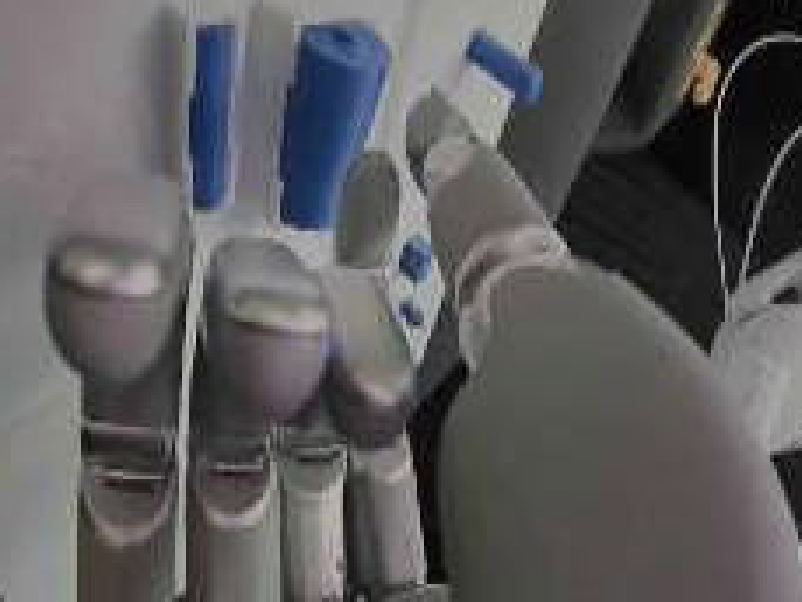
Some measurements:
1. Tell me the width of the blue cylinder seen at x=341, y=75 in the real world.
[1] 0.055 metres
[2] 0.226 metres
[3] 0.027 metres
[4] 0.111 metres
3
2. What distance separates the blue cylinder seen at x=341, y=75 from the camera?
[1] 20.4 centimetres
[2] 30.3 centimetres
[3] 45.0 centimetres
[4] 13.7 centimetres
4
